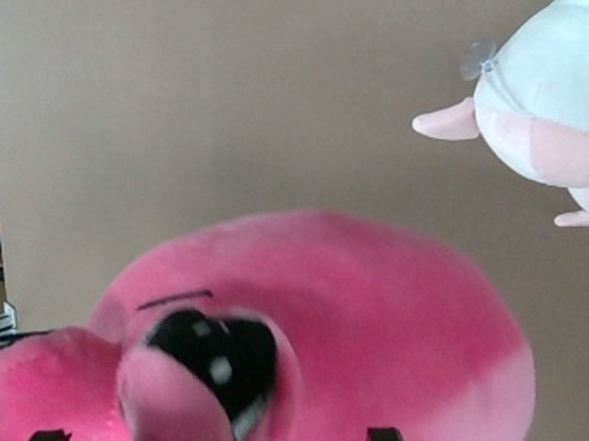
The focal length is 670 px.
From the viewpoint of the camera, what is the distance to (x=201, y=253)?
0.250 meters

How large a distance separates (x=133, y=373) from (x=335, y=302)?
7.3 cm

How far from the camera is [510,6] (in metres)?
0.521

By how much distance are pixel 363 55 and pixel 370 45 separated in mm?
13

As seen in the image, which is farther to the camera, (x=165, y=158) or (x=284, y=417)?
(x=165, y=158)

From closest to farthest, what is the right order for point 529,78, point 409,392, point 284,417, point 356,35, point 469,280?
point 284,417, point 409,392, point 469,280, point 529,78, point 356,35

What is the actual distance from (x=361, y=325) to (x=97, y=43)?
2.814ft

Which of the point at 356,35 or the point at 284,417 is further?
the point at 356,35

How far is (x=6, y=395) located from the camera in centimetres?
23.3

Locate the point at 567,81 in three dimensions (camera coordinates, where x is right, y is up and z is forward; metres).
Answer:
(0.139, 0.071, 0.345)

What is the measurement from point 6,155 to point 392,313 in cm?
125.9

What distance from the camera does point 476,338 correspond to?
0.788ft

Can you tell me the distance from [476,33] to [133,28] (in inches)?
20.37

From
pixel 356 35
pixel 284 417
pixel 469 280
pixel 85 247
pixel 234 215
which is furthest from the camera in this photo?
pixel 85 247

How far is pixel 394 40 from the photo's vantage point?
1.980 ft

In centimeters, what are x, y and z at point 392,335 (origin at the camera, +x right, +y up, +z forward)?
(3.3, -3.9, 23.0)

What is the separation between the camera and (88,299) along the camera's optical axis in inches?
46.75

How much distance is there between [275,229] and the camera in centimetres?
26.4

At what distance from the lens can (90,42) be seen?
3.226 feet

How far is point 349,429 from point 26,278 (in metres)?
1.313

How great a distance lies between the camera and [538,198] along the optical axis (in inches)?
21.32

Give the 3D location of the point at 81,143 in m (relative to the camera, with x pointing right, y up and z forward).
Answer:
(-0.350, 0.127, 1.072)

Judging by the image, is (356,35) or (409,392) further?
(356,35)
